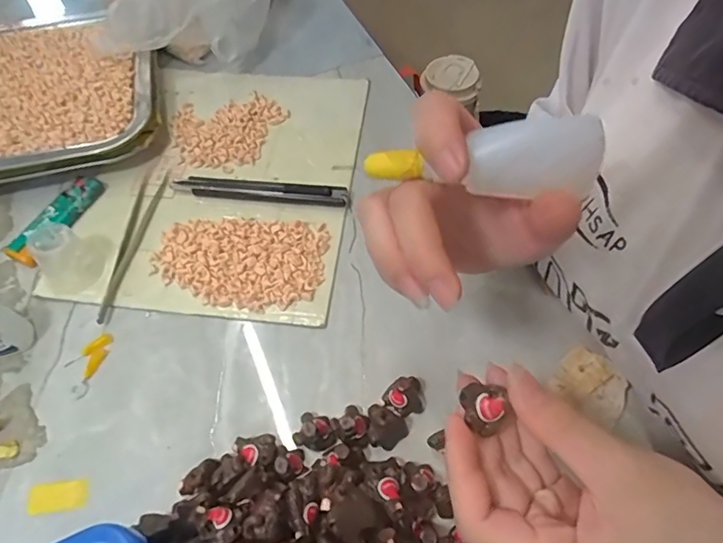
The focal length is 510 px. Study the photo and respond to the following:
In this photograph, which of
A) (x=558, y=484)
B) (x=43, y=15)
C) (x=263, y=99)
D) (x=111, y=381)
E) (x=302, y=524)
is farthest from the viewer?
(x=43, y=15)

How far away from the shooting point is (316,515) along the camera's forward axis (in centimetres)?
24.9

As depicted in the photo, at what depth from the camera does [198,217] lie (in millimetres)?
370

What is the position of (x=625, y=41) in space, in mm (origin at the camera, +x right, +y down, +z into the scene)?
(127, -110, 244)

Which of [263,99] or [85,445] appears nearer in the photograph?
[85,445]

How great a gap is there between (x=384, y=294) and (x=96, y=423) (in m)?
0.192

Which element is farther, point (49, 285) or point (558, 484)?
point (49, 285)

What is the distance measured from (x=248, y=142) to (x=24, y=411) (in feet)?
0.798

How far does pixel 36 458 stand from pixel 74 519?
46mm

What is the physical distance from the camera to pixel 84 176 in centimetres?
38.8

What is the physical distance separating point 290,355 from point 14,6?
52.8 cm

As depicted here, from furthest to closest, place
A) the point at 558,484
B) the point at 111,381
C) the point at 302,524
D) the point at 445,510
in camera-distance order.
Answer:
1. the point at 111,381
2. the point at 445,510
3. the point at 302,524
4. the point at 558,484

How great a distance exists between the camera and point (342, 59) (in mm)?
472

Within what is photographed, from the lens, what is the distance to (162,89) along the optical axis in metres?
0.453

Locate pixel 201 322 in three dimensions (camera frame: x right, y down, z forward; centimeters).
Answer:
(-10.5, 3.4, 33.4)

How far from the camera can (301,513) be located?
9.71 inches

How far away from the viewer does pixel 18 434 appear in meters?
0.297

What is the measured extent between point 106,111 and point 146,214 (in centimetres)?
9.7

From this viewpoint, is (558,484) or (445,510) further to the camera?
(445,510)

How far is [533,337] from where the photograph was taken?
32.1 cm

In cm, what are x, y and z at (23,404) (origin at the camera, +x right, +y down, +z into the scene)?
(-20.3, 8.0, 30.6)

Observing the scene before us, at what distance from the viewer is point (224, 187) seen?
1.263 feet

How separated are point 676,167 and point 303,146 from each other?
0.917ft
